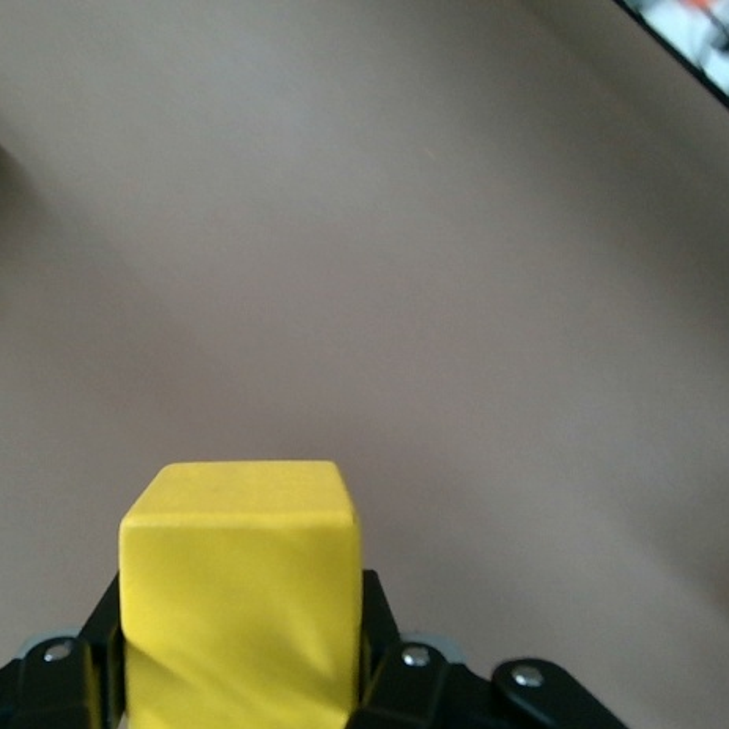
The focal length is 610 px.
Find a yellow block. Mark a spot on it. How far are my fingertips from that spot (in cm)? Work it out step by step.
Where the fingertips would meet: at (253, 602), depth ≈ 16.4 cm
Yellow block: at (243, 567), depth ≈ 12.3 cm
Ahead = object depth − fingertip depth = 12.3 − 16.4 = -4.1 cm
Right of the fingertips ≈ 0.1 cm
Down from the fingertips ≈ -2.2 cm
Total distance = √(ahead² + right² + down²) = √((-4.1)² + 0.1² + (-2.2)²) = 4.7 cm
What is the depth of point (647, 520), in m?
0.49
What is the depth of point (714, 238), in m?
0.45
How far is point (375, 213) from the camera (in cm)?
47.9
